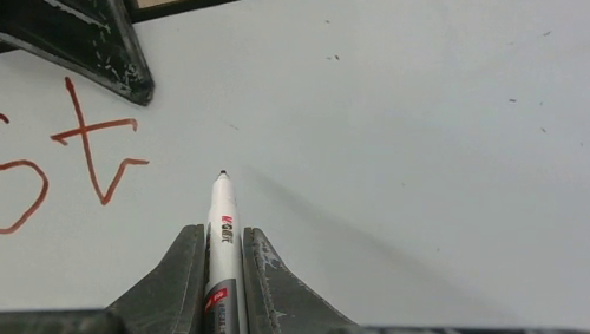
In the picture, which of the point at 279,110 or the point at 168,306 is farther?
the point at 279,110

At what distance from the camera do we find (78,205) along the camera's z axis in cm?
23.0

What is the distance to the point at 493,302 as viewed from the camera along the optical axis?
22.3 cm

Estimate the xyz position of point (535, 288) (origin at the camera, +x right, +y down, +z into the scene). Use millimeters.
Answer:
(96, 49, 220)

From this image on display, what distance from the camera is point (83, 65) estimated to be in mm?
205

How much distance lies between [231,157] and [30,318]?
191mm

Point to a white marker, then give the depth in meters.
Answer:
(223, 215), 0.137 meters

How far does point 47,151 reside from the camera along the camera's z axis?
22.6 centimetres

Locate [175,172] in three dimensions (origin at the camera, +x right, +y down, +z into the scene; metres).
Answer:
(-0.054, 0.003, 0.225)

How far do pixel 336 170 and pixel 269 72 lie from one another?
5.0cm

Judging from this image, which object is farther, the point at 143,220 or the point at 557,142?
the point at 143,220

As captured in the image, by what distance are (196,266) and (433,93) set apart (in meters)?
0.135

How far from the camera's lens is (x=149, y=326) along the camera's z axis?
0.074m

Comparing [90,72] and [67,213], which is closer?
[90,72]

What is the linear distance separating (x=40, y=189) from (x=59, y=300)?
5.5cm

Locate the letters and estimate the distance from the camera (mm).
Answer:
[45, 178], 228 mm

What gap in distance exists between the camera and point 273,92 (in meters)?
0.216

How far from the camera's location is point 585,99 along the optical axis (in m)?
0.204

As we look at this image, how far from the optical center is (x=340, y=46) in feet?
0.682
